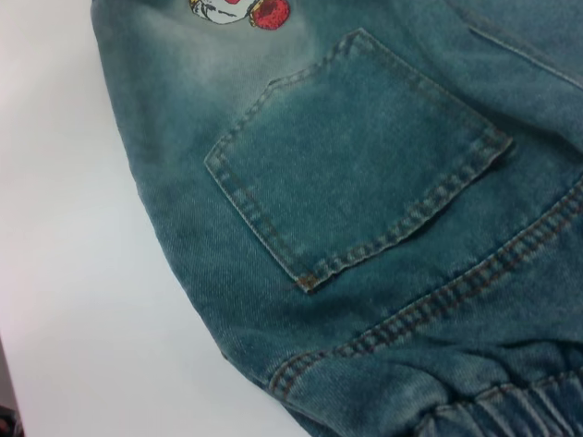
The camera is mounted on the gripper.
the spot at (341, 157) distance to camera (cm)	29
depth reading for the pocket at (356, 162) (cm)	29
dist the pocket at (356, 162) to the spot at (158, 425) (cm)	16
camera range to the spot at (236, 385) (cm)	25
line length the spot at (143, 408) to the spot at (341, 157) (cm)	15
